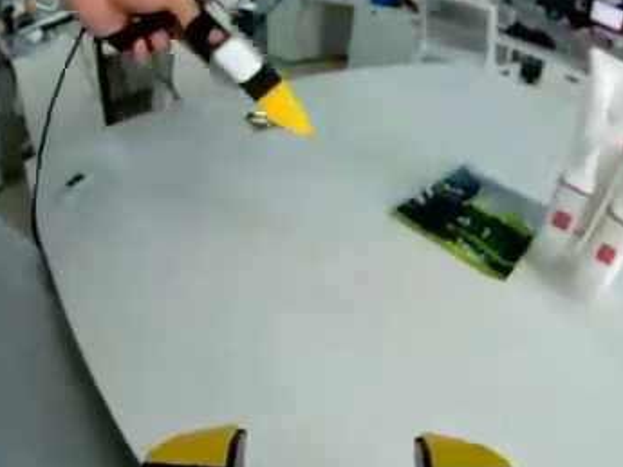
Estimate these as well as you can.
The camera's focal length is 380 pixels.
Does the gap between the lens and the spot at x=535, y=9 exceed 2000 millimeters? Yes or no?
yes
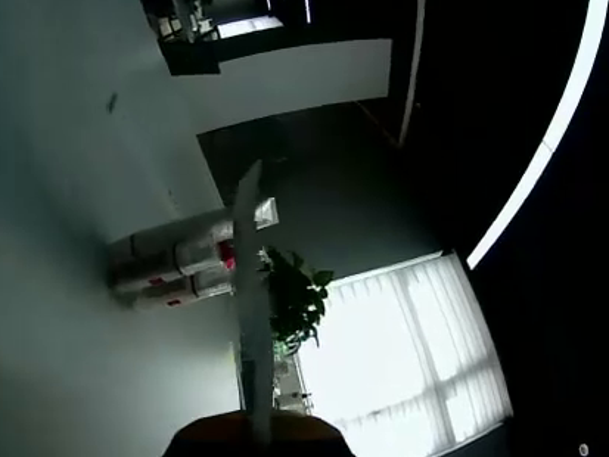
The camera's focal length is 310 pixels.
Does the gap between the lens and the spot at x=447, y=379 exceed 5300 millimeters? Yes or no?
no
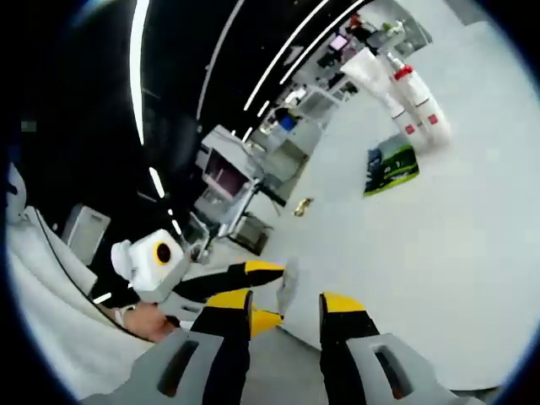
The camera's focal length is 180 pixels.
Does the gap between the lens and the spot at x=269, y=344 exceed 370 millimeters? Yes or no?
no
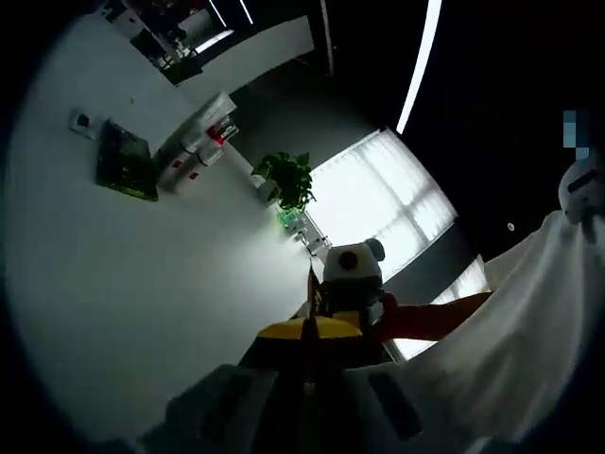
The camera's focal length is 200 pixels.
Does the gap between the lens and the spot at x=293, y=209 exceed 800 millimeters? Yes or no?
yes
